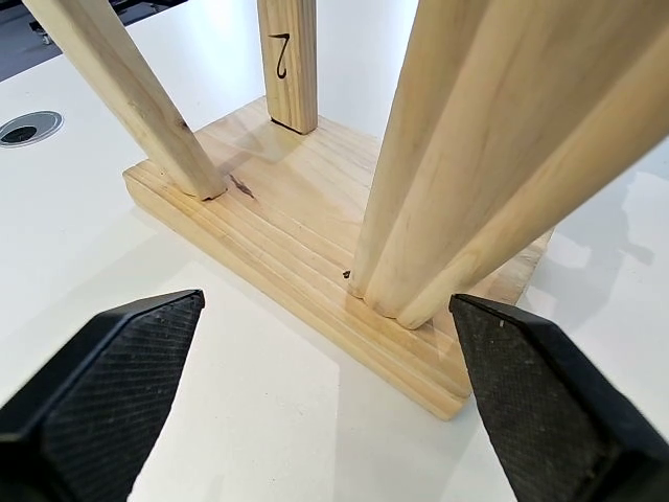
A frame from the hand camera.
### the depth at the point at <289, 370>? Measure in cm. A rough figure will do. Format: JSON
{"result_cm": 17}

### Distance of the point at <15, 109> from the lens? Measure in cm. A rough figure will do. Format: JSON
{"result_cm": 30}

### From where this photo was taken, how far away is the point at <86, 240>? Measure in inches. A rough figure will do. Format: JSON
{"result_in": 8}

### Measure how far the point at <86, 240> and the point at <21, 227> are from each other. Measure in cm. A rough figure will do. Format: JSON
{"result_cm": 5}

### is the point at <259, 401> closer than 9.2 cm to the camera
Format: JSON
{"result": false}

